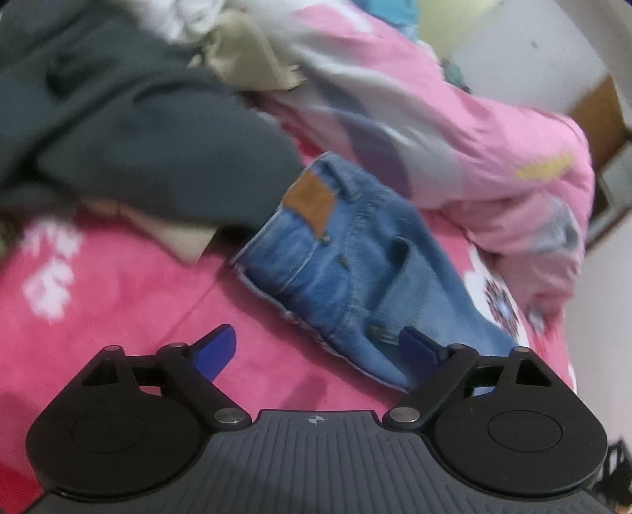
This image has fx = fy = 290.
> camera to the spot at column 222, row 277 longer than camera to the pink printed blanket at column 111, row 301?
yes
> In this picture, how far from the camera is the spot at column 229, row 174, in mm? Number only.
166
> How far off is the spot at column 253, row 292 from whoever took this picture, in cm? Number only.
21.1
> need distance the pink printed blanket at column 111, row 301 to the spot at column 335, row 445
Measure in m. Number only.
0.148
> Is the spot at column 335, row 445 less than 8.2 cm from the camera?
yes
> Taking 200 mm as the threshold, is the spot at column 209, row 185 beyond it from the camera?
no
